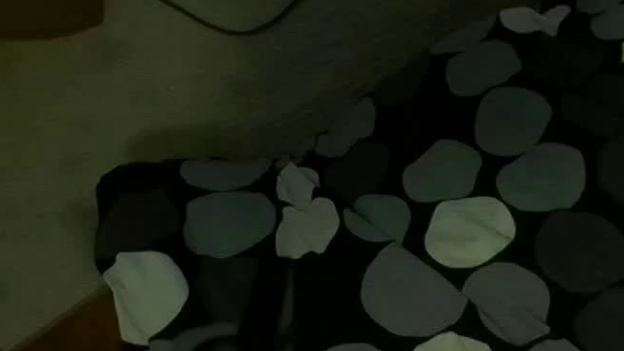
Between the point at (225, 213) and the point at (239, 20), the object deeper in the scene is the point at (239, 20).
The estimated depth of the point at (246, 243) from the camera is 78.4 centimetres.
Looking through the camera, the point at (101, 235) is about 83.5 centimetres away.
From the look of it, the point at (48, 330) is 67.3 centimetres from the camera.
Looking through the camera, the point at (532, 208) is about 63.4 centimetres away.
